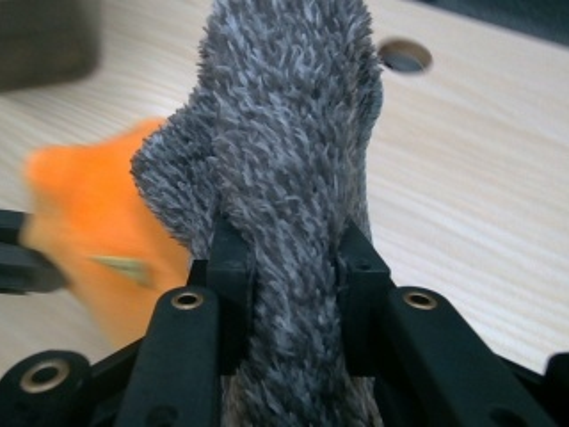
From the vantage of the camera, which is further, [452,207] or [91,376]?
[452,207]

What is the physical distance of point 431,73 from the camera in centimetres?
35.0

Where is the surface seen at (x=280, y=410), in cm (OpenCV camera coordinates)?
(-0.1, 3.8, 7.5)

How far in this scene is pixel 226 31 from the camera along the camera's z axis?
0.275 ft

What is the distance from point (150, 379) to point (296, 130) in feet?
0.175

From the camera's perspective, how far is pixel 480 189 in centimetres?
29.1

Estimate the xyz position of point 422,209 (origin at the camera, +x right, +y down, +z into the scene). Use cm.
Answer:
(9.5, -0.3, 27.8)

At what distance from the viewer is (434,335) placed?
0.063m

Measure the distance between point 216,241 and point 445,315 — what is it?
0.149 feet

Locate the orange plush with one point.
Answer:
(98,232)

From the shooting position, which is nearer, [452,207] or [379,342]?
[379,342]

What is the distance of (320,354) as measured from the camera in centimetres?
7.5

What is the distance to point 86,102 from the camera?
302 millimetres

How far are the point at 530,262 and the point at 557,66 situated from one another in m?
0.210

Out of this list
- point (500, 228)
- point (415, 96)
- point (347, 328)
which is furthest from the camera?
point (415, 96)

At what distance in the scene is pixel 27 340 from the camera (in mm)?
208

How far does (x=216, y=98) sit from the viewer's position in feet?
0.278

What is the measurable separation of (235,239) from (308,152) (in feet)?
0.078
